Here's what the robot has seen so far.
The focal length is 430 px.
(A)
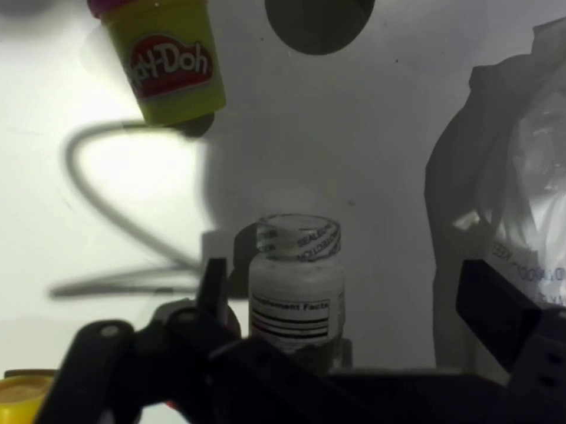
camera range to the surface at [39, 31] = 197mm
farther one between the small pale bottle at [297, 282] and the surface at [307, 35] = the surface at [307, 35]
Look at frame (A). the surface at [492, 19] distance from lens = 222mm
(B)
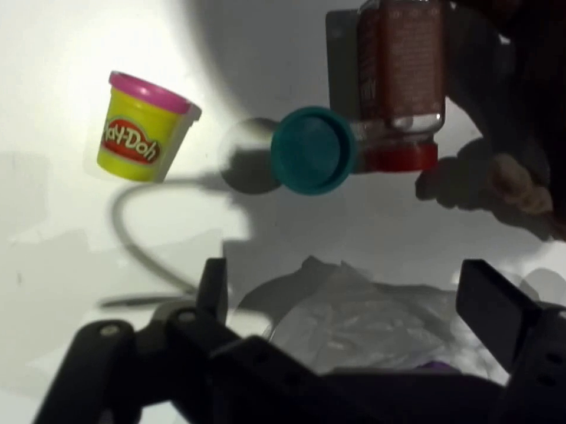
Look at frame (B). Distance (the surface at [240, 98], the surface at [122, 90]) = 82mm
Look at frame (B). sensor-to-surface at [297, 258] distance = 322mm
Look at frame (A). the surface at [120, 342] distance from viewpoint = 101mm
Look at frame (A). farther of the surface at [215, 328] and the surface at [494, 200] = the surface at [494, 200]
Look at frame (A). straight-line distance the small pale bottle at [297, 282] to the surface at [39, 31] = 166mm
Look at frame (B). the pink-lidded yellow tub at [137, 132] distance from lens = 249mm
